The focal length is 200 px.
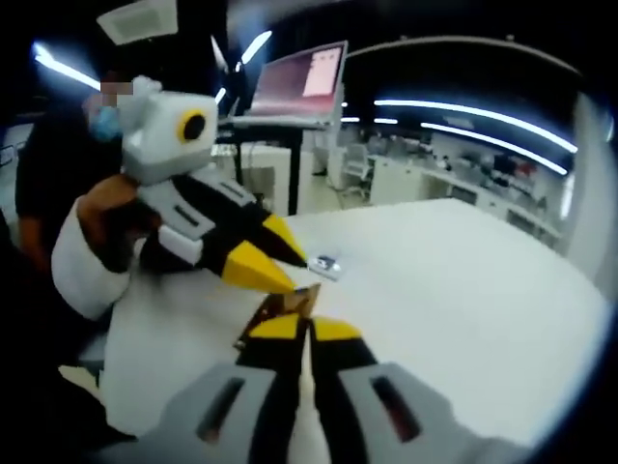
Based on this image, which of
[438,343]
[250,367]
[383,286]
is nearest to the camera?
[250,367]

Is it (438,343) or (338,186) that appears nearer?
(438,343)

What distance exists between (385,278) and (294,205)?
20.42 inches

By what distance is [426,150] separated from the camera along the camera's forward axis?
3.633 m

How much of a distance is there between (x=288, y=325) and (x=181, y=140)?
0.458ft

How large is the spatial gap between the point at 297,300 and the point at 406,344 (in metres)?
0.104

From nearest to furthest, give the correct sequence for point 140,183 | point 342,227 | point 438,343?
1. point 140,183
2. point 438,343
3. point 342,227

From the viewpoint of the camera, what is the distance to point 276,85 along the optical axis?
1.658ft

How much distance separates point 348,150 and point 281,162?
192.7cm

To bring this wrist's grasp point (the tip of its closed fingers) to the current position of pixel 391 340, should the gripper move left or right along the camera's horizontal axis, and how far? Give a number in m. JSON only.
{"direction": "right", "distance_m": 0.060}

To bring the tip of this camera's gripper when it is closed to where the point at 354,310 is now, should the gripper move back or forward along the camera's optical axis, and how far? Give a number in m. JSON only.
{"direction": "forward", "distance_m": 0.048}

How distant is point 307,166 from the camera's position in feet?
6.503

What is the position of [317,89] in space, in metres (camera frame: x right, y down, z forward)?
(0.024, -0.346, 0.414)

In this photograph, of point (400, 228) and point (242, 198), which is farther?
point (400, 228)

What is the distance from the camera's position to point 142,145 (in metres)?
0.090

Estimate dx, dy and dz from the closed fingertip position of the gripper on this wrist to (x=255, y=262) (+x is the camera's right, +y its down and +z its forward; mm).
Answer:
(-44, -35, -4)

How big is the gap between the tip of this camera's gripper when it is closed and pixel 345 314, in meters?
0.054

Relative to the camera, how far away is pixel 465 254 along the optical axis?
0.937ft

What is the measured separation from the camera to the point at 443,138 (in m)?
3.455

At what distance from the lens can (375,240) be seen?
0.313m

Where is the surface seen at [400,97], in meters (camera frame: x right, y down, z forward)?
(2.099, -2.988, 3.509)

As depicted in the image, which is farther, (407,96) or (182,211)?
(407,96)

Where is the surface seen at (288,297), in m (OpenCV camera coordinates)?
(-0.013, 0.046, 0.132)

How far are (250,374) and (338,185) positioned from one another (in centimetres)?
366.5

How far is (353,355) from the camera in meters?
0.070

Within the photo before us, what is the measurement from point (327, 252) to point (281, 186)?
1.724 m

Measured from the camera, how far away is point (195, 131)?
119 mm
